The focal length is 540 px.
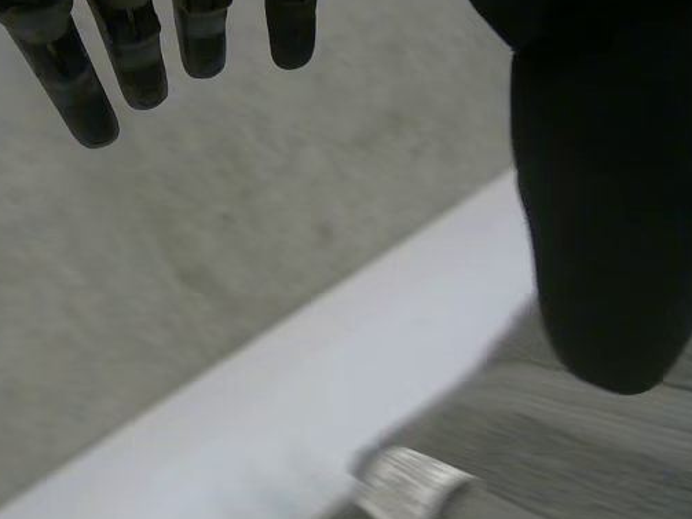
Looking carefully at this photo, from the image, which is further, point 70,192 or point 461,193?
point 461,193

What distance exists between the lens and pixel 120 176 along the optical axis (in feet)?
1.99

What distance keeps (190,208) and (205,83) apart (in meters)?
0.16

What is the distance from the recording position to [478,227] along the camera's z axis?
724mm

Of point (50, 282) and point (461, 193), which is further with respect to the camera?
point (461, 193)

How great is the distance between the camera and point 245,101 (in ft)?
2.25

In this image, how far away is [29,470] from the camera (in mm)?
546

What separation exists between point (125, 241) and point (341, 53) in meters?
0.40

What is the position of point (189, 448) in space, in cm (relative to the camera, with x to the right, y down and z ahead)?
(-14.7, 17.7, 49.3)

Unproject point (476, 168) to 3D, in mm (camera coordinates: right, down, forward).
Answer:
(209, -145, 886)

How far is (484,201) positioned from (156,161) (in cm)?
47.0

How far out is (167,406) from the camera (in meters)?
0.60

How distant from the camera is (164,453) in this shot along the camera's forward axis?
19.66 inches

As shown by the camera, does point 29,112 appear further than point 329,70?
No

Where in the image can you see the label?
[409, 490]

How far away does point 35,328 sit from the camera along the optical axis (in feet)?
1.82

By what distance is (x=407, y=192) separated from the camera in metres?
0.81

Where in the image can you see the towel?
(641, 490)

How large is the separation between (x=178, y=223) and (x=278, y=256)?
0.447 ft
